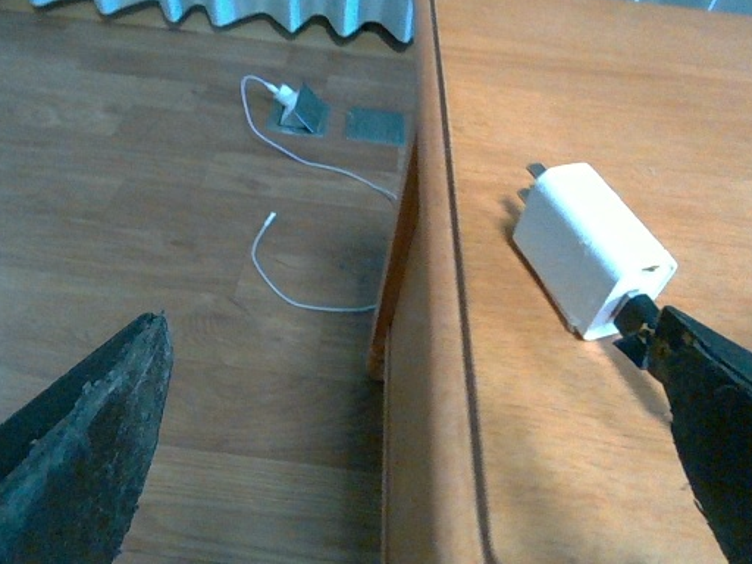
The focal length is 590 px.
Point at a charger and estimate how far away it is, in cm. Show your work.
Pixel: (592, 254)
Edge pixels: (530, 190), (627, 299)
Span in pixels = √((627 - 530)² + (299 - 190)²) = 146 px
True span ≈ 4.8 cm
Distance = focal length × true span / span in pixels = 590 × 4.8 / 146 = 19.4 cm
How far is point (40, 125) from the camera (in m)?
1.11
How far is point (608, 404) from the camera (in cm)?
17.6
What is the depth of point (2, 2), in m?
1.46
